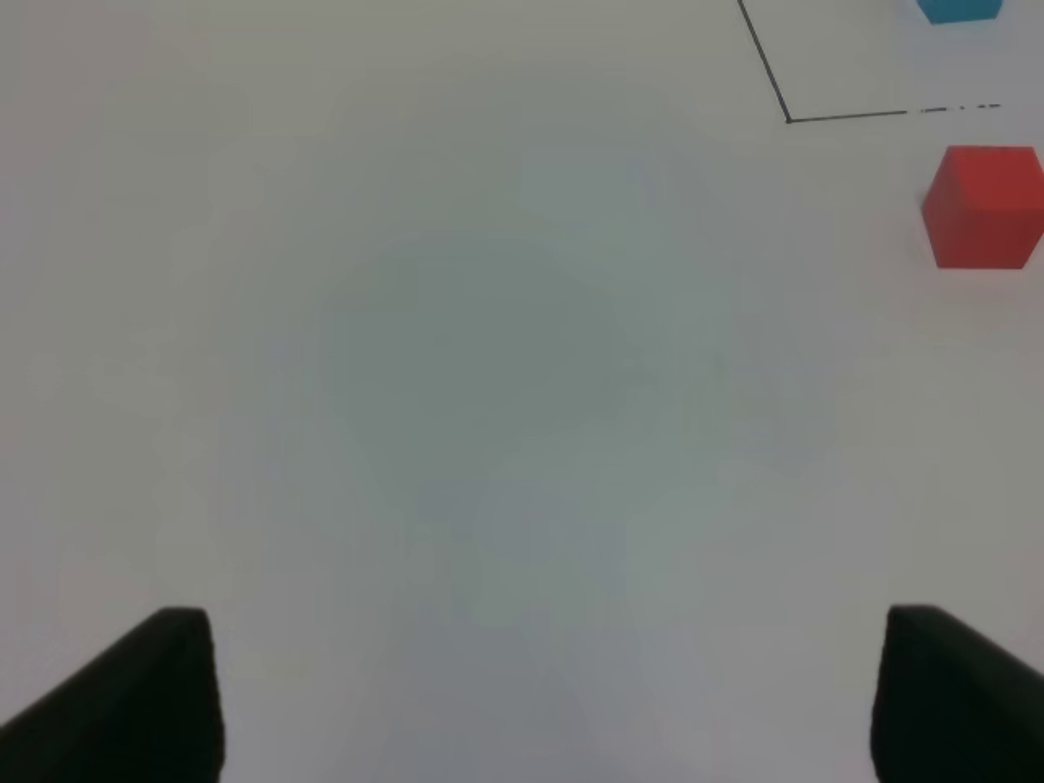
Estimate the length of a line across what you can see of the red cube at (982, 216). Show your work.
Real size ≈ 5.5 cm
Edge pixels: (982, 145), (982, 268)
Size in pixels = 268 − 145 = 123 px
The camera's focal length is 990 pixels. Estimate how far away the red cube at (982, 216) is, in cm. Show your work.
Distance from the camera = focal length × real size / size in pixels = 990 × 5.5 / 123 = 44.3 cm
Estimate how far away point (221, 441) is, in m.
0.40
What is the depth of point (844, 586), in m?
0.37
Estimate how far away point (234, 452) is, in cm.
39.9
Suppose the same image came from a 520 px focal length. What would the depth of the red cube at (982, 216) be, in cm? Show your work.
Distance from the camera = focal length × real size / size in pixels = 520 × 5.5 / 123 = 23.3 cm
